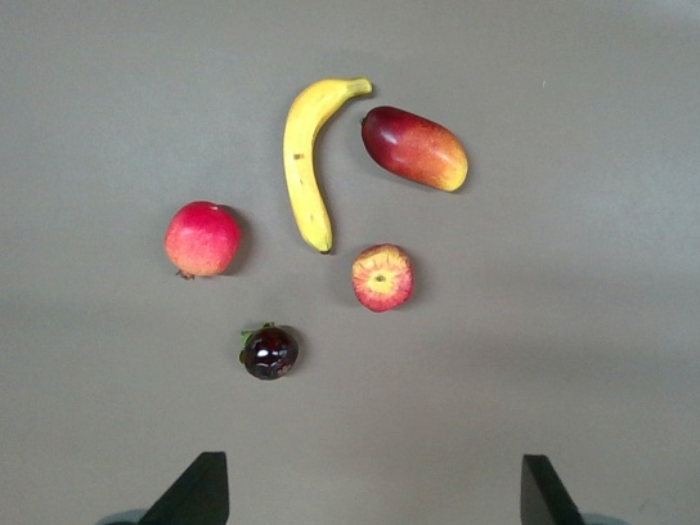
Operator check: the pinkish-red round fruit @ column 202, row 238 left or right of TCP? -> Left
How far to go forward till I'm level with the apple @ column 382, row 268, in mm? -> About 357 millimeters
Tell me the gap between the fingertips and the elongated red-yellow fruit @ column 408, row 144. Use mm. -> About 400 millimeters
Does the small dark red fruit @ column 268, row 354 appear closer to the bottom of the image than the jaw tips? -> No
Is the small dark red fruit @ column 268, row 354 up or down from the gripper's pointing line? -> Down
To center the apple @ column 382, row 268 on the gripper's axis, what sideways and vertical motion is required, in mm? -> 14 millimeters left, then 56 millimeters up
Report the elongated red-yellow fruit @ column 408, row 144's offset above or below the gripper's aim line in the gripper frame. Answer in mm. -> 181 millimeters up
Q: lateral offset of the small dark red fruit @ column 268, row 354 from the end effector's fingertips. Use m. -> 0.141 meters left
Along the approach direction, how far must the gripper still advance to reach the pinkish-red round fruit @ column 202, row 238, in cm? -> About 35.3 centimeters
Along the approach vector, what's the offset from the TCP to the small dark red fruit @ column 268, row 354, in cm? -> About 38.0 centimeters
